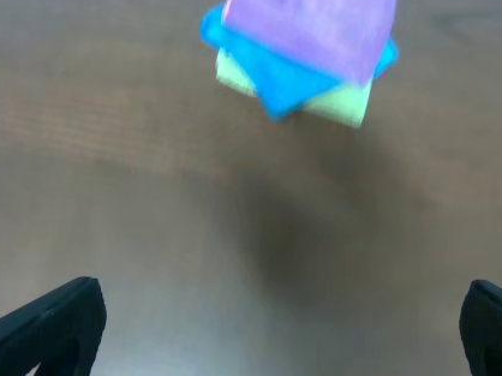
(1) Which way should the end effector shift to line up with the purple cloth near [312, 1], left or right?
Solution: Right
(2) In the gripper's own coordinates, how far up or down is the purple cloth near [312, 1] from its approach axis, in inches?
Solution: Up by 1.8 in
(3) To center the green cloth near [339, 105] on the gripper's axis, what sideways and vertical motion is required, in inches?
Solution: Right by 2.3 in; down by 1.9 in
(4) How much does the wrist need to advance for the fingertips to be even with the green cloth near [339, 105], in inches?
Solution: 11.6 in
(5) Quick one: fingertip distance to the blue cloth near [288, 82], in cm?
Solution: 27.3 cm
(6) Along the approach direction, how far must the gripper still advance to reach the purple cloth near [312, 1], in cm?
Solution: 32.4 cm
